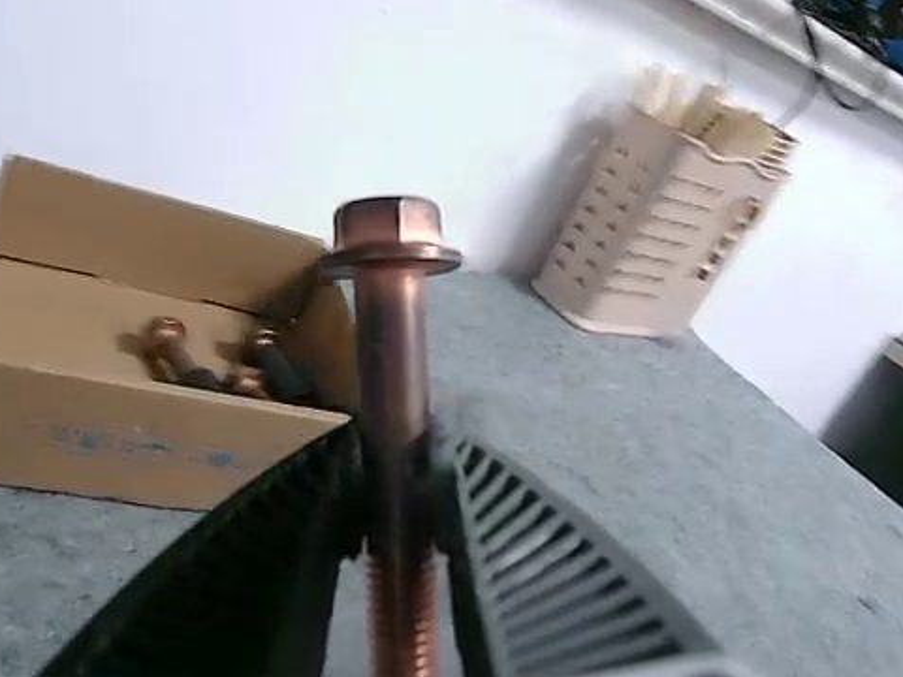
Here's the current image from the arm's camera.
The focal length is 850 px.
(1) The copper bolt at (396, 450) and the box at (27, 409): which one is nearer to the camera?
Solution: The copper bolt.
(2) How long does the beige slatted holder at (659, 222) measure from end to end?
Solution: 8.0 inches.
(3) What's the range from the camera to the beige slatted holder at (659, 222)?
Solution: 24.1 inches.
